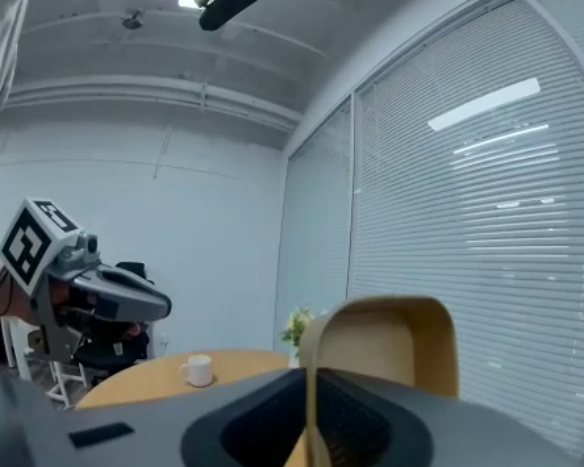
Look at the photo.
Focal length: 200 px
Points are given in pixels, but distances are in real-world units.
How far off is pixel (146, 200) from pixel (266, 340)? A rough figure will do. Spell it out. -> six feet
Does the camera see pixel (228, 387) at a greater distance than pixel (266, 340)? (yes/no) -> no
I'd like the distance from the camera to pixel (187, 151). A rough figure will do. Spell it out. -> six feet
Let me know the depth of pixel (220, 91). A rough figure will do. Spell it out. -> five feet
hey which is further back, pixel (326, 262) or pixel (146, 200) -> pixel (146, 200)
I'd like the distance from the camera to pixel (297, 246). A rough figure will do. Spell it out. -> five feet
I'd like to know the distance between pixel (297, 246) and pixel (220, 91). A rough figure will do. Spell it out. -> five feet
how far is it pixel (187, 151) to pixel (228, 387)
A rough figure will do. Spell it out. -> eight feet
